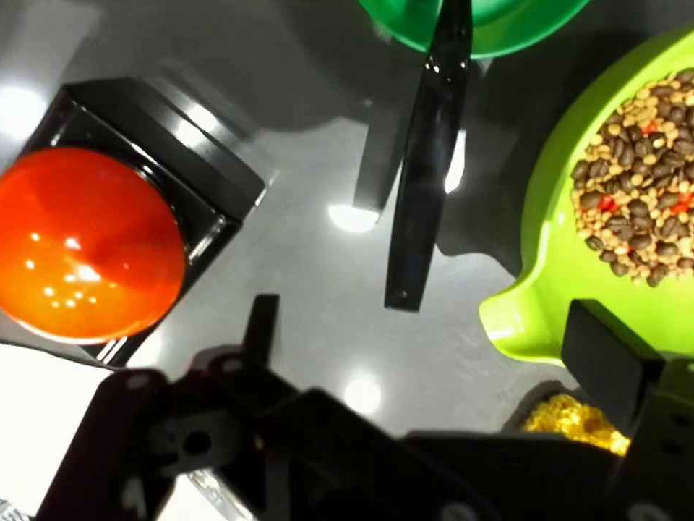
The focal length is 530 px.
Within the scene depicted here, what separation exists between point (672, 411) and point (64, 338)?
8.88 inches

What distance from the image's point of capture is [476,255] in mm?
316

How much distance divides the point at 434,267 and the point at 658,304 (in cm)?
12.6

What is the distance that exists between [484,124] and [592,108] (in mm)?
73

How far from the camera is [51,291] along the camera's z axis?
0.211 m

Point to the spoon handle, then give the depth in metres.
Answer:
[422, 195], 0.218 metres

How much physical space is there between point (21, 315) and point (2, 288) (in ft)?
0.048

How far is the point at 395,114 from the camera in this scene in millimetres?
288

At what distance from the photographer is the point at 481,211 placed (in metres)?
0.306

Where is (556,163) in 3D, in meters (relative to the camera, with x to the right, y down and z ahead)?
(0.086, -0.040, 0.221)

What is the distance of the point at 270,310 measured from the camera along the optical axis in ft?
0.466

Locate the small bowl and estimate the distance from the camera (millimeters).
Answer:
(527, 25), 248 millimeters

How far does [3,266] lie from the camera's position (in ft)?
0.686

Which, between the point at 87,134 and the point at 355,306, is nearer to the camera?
the point at 87,134

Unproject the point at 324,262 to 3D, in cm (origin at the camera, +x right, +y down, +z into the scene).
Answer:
(-1.4, 0.1, 32.1)

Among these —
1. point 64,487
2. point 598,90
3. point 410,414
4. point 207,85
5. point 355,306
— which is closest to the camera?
point 64,487

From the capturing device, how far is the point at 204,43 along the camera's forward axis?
0.912 ft

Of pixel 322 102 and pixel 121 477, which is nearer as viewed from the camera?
pixel 121 477

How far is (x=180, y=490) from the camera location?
0.394 meters
